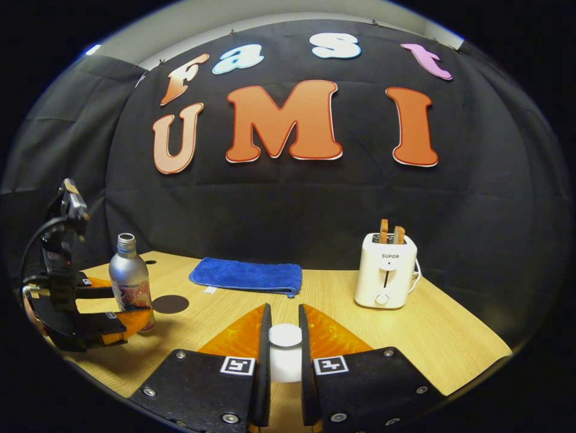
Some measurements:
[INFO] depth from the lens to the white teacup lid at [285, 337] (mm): 98
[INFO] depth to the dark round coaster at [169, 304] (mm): 344
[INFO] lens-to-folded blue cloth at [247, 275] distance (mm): 527
